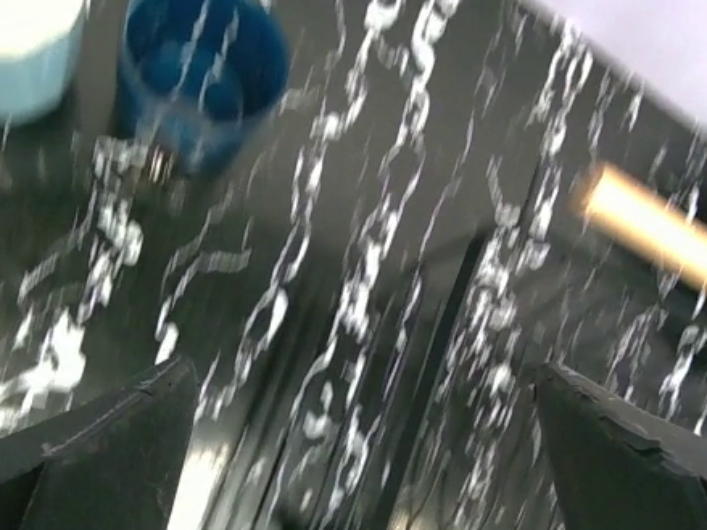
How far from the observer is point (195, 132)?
12.92 inches

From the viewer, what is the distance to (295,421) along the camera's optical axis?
1.334 ft

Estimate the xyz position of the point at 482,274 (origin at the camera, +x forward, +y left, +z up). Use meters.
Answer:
(0.482, -0.100, -0.008)

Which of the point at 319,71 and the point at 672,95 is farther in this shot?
the point at 672,95

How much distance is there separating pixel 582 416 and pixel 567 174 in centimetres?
44.9

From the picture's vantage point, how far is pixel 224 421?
38.9 centimetres

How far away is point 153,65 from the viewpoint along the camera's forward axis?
40.1cm

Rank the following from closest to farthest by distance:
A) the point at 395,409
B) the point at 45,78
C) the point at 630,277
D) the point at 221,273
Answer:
1. the point at 45,78
2. the point at 221,273
3. the point at 395,409
4. the point at 630,277

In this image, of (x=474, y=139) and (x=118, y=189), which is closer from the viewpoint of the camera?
(x=118, y=189)

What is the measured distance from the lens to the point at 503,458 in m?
0.466

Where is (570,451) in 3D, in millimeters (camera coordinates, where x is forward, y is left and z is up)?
(124, -44, -38)

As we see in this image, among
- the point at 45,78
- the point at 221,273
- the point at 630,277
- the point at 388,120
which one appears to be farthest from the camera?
the point at 630,277

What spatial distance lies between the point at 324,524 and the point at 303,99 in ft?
0.947

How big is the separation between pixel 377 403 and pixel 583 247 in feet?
0.761

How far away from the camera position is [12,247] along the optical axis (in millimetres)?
358

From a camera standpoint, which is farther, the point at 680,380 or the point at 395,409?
the point at 680,380

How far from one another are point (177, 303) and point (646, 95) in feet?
1.536

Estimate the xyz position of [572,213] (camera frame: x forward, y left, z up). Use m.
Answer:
(0.529, -0.186, 0.043)

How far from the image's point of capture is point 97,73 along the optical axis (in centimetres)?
39.2

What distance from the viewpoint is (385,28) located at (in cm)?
48.1

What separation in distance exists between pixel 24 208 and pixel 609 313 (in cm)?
44.5

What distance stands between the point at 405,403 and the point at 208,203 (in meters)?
0.191

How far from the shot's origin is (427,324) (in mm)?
457
